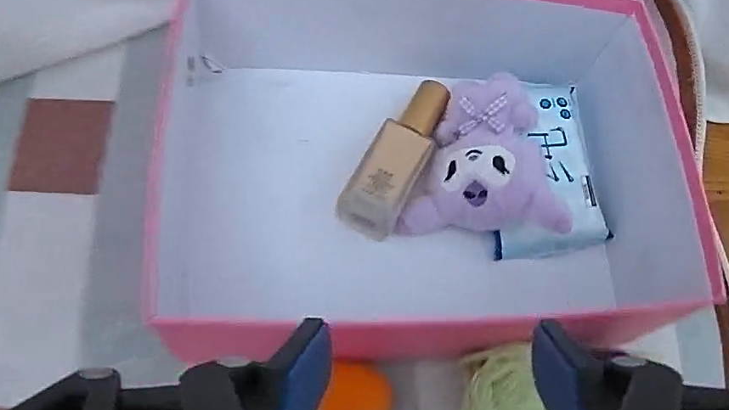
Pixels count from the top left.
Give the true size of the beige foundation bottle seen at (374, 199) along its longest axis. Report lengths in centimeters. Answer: 10.9
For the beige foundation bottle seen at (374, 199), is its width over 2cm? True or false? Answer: true
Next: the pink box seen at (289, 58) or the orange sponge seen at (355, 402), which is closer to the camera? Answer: orange sponge
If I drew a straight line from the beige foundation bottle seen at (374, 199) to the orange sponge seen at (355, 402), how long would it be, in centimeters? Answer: 11.7
